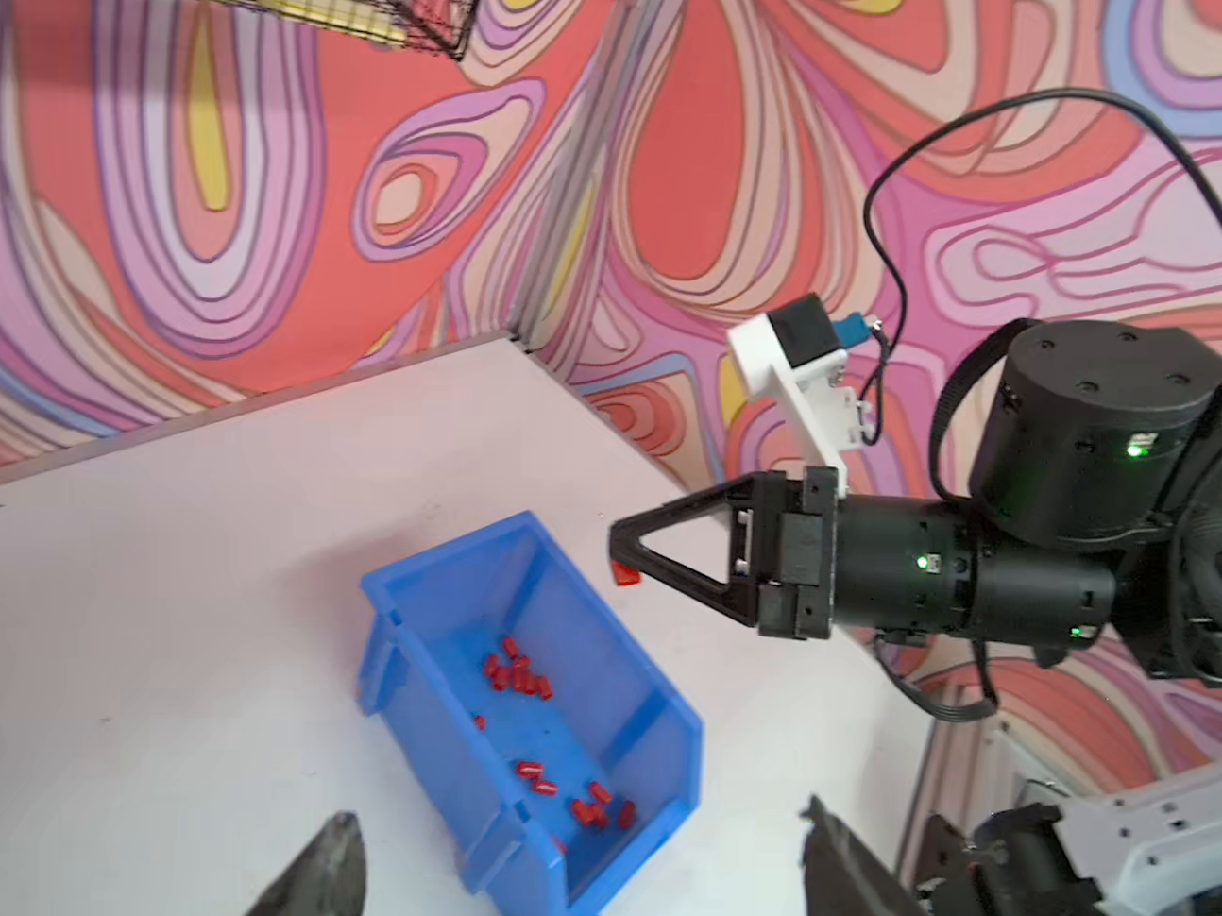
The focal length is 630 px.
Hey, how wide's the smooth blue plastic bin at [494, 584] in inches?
around 6.8 inches
